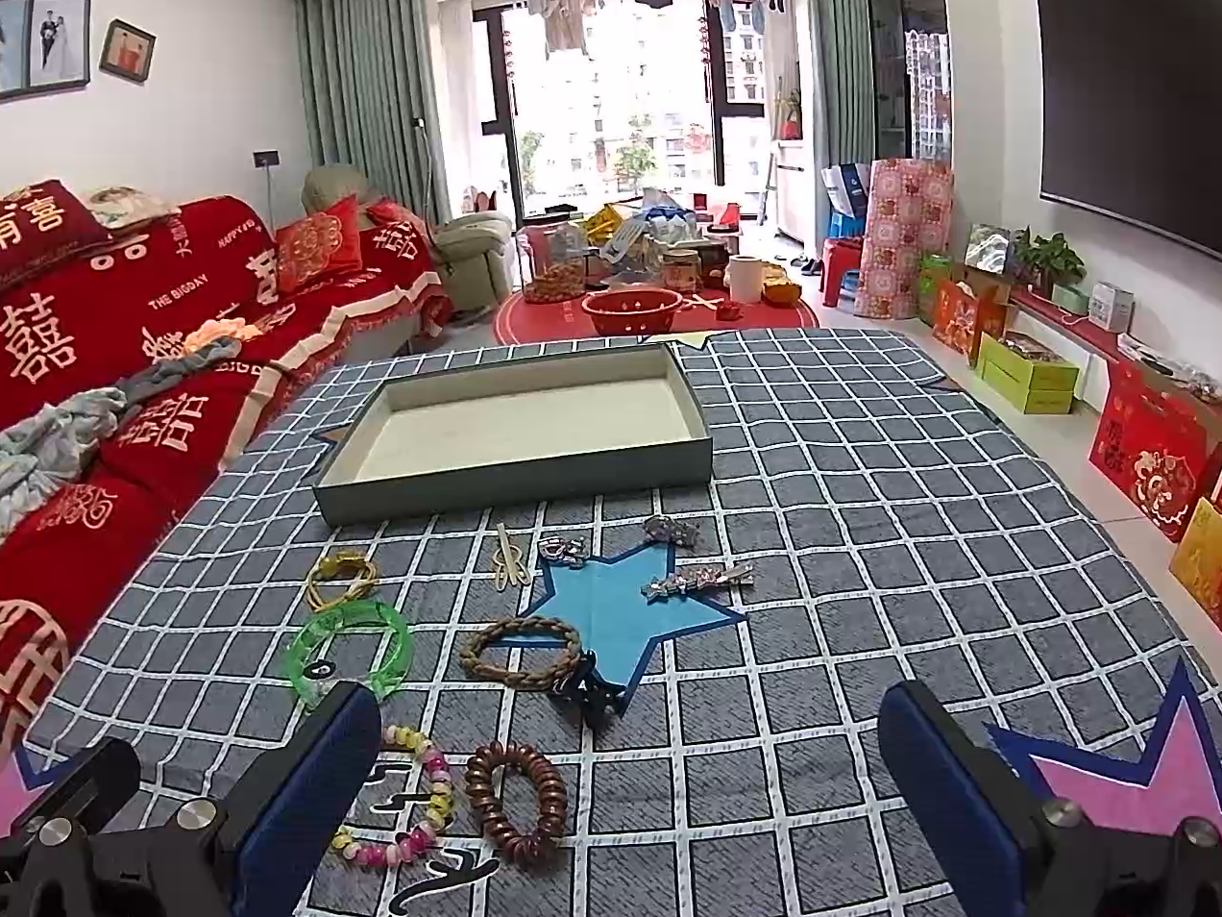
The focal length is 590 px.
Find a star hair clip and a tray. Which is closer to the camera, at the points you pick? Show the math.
Star hair clip: at (688, 581), depth: about 32.4 cm
Tray: at (602, 420), depth: about 50.3 cm
Depths: 32.4 < 50.3
Closer to the camera: star hair clip
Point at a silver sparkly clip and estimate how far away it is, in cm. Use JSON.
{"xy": [559, 550], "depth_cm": 35.8}
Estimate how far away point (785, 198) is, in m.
3.942
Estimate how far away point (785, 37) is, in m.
3.257
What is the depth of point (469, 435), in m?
0.500
